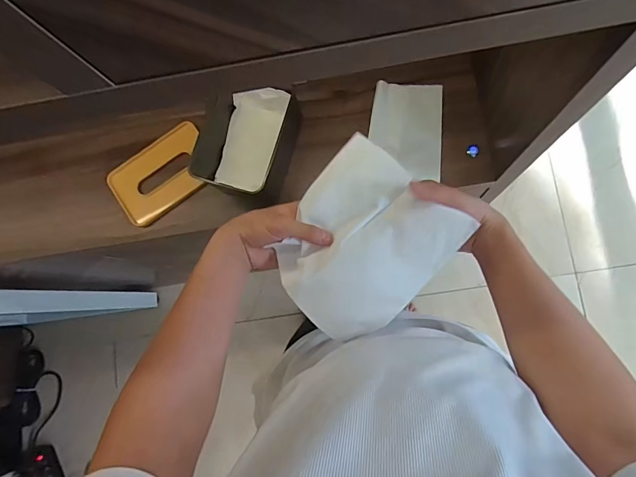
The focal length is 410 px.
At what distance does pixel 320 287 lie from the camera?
1.453 feet

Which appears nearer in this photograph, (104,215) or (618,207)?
(104,215)

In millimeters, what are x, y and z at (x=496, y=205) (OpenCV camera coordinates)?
(601, -111, 1330)

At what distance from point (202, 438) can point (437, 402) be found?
221mm

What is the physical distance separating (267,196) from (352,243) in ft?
1.024

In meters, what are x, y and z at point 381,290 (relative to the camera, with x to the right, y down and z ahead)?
(0.067, 0.054, 0.424)

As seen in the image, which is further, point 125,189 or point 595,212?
point 595,212

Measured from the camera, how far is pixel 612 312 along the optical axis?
125.0 cm

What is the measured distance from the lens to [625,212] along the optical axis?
1.301 meters

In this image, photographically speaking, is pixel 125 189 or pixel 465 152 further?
pixel 125 189

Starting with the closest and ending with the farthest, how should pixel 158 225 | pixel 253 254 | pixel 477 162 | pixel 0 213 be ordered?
pixel 253 254 < pixel 477 162 < pixel 158 225 < pixel 0 213

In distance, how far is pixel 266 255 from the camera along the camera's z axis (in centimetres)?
48.8

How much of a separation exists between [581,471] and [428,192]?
0.912 feet

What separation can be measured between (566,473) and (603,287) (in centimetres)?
128.3

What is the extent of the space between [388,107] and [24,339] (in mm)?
1619

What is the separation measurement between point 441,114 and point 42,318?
4.833 ft

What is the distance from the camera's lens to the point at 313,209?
474 millimetres

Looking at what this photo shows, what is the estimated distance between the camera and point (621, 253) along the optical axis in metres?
1.305

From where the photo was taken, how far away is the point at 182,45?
0.259 meters

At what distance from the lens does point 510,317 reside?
409 mm

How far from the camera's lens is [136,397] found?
379 millimetres

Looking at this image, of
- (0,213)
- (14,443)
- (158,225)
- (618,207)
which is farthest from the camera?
(14,443)

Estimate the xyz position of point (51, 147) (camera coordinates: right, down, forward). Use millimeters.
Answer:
(-487, -167, 817)
